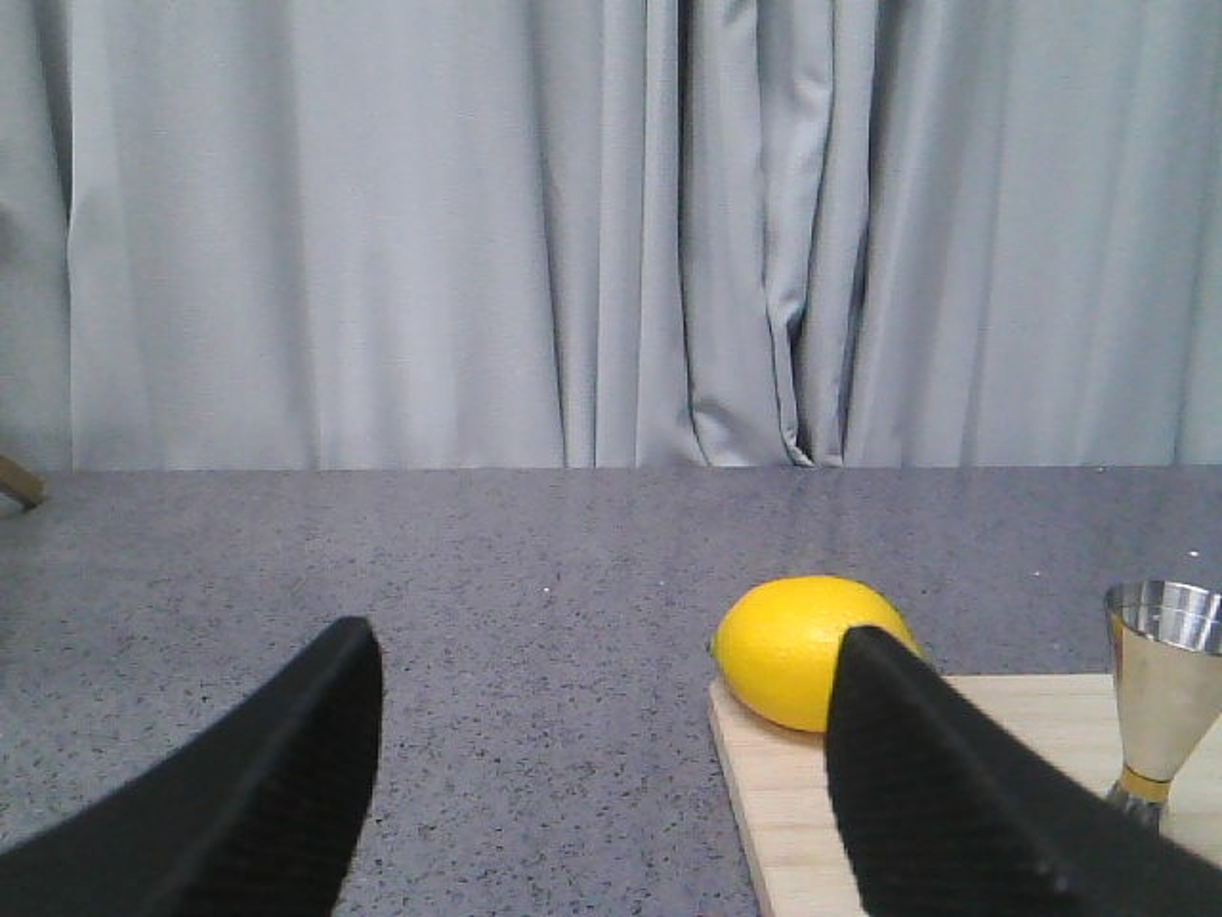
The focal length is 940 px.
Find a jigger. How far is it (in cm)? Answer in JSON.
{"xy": [1165, 625], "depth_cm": 31.7}
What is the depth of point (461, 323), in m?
0.71
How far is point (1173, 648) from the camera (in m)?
0.29
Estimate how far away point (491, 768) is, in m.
0.42
